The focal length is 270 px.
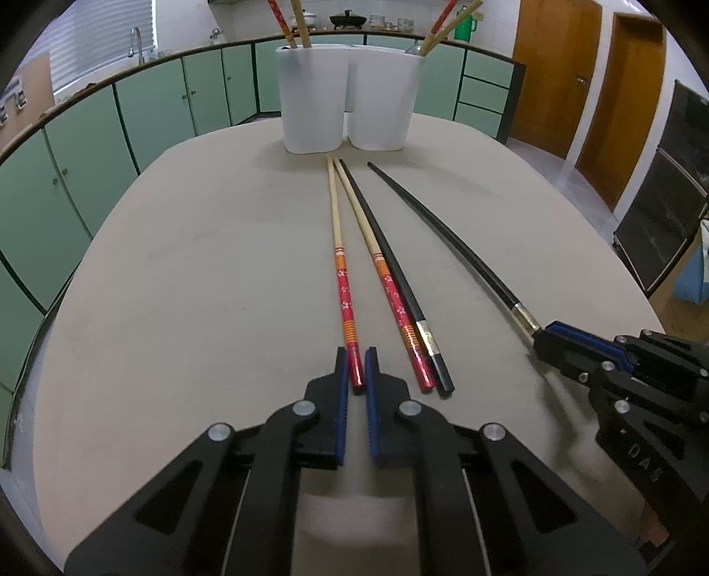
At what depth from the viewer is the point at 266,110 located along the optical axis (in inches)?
75.72

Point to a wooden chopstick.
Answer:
(339, 248)

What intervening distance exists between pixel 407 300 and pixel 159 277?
0.530 ft

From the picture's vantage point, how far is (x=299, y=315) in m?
0.139

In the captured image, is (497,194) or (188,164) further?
(188,164)

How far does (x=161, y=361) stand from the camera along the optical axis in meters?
0.115

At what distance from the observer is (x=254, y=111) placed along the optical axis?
186.8 centimetres

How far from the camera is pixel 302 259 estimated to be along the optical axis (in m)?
0.163

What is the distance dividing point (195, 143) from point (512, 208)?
0.423 m

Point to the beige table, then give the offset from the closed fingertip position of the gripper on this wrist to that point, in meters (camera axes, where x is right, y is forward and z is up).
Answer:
(177, 310), offset (-0.105, 0.005, 0.023)

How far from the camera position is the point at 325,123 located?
0.240m

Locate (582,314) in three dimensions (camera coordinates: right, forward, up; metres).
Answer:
(0.163, 0.144, -0.018)

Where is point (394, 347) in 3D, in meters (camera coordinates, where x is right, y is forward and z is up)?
(0.019, 0.129, -0.028)

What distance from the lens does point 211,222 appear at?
0.613 ft

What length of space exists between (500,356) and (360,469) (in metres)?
0.090

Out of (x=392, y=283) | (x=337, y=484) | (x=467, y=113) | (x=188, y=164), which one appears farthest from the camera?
(x=467, y=113)

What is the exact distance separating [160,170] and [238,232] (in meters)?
0.220

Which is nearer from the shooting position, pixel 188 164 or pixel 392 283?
pixel 392 283

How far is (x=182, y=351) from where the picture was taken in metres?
0.120
